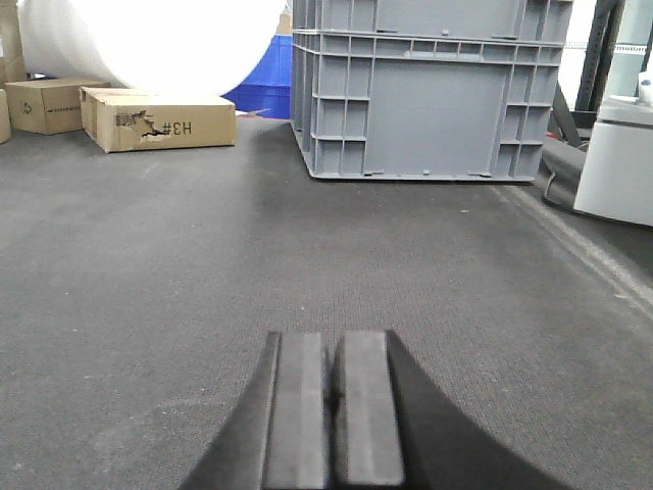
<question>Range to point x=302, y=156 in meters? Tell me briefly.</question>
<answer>0.980 m from the camera.</answer>
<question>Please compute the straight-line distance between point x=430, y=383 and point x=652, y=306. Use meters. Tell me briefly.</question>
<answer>Looks like 0.498 m.</answer>
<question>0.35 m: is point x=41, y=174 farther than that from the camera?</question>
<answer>Yes</answer>
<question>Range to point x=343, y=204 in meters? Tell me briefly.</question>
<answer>The camera is 0.732 m from point x=343, y=204.</answer>
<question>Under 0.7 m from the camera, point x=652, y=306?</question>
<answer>Yes</answer>
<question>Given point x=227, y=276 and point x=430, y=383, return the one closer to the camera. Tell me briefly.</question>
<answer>Point x=430, y=383, by the look of it.</answer>
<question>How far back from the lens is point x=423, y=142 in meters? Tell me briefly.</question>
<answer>The camera is 0.827 m from point x=423, y=142.</answer>
